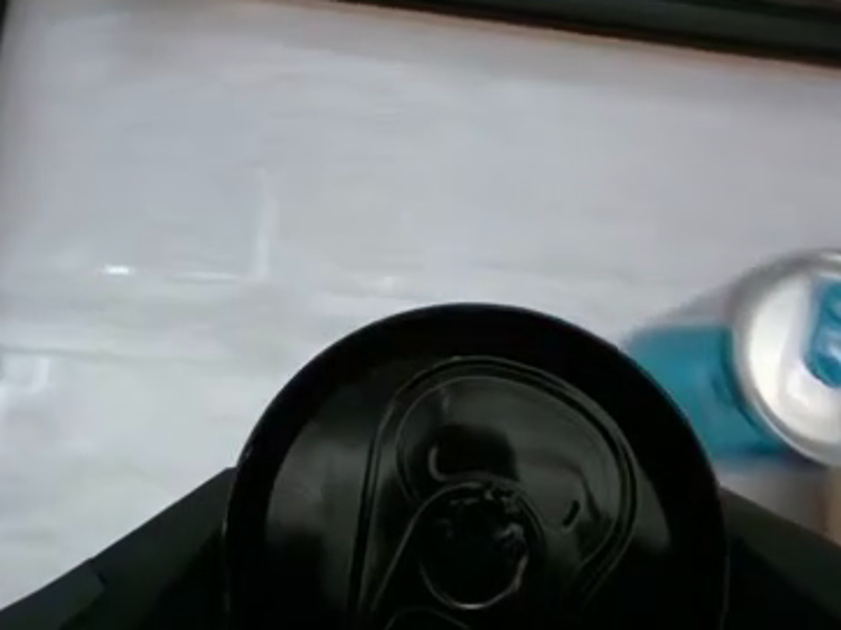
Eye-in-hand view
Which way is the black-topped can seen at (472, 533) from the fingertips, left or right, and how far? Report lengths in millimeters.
right 2 millimetres
